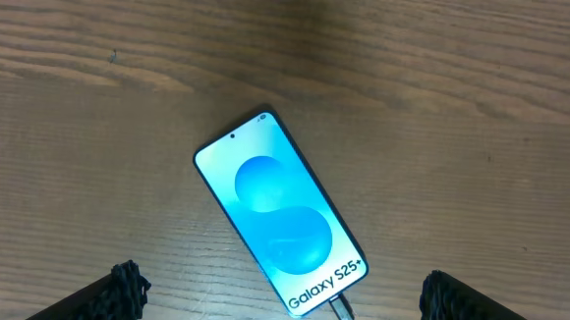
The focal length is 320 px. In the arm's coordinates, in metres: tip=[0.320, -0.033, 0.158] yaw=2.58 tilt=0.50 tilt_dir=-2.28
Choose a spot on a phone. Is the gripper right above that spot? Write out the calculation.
Phone: at (280, 221)
Where the gripper would land: (265, 227)
Error right in the image ≈ 0.013 m
Error up in the image ≈ 0.004 m
Image right, in the arm's axes = (cos(yaw), sin(yaw)) = (cos(2.58), sin(2.58)) = (-0.846, 0.533)
Image up, in the arm's axes = (-sin(yaw), cos(yaw)) = (-0.533, -0.846)
Move = error right × image right + error up × image up = 0.013 × (-0.846, 0.533) + 0.004 × (-0.533, -0.846) = (-0.013, 0.004) m
Goal = tip + move = (0.320, -0.033) + (-0.013, 0.004) = (0.307, -0.029) m
Distance to move = √((-0.013)² + 0.004²) = 0.014 m
Lined up (within 0.02 m)? 0.014 < 0.02, so yes
